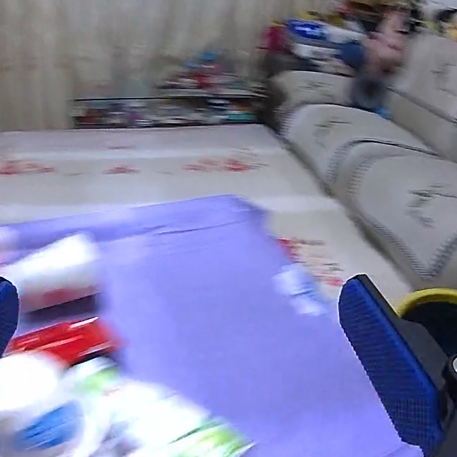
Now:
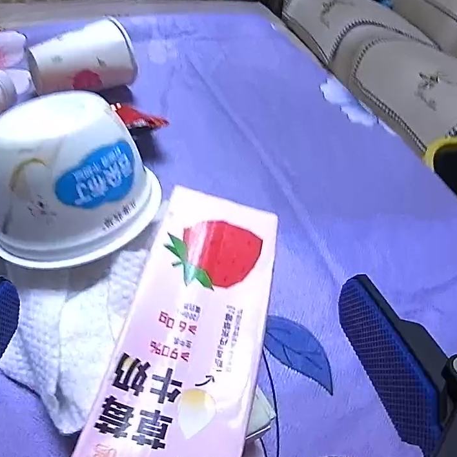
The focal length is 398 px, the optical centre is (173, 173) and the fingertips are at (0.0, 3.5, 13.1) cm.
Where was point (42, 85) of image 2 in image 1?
[27, 300]
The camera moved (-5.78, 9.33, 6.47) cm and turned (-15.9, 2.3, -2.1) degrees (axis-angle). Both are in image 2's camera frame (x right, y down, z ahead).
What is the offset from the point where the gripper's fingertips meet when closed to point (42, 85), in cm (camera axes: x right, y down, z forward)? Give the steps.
Same point in image 1: (27, 300)
Lens distortion: too large to triangulate
Depth ≈ 32.2 cm
Right of the camera ≈ -11.2 cm
Down from the camera ≈ -7.5 cm
From the fingertips = (right, down, depth) - fingertips = (-11.2, -7.5, 32.2) - (0.0, 3.5, 13.1) = (-11.2, -11.0, 19.1) cm
Between the fingers? no
